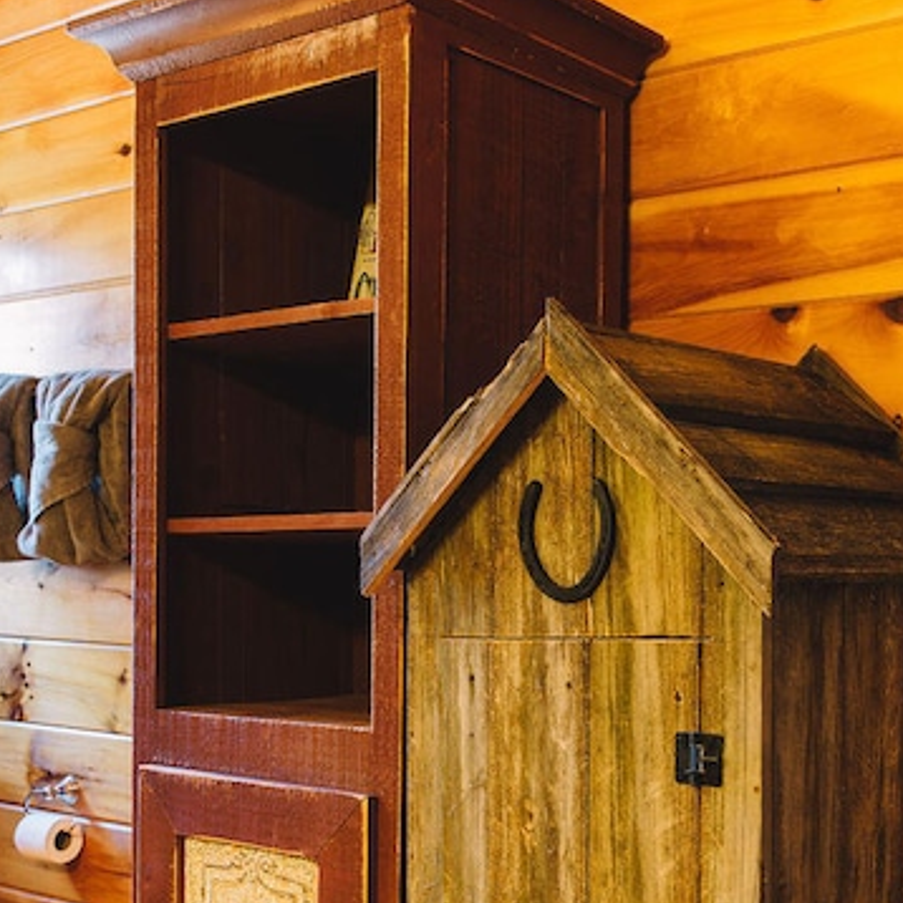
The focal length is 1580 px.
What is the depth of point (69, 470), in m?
2.779
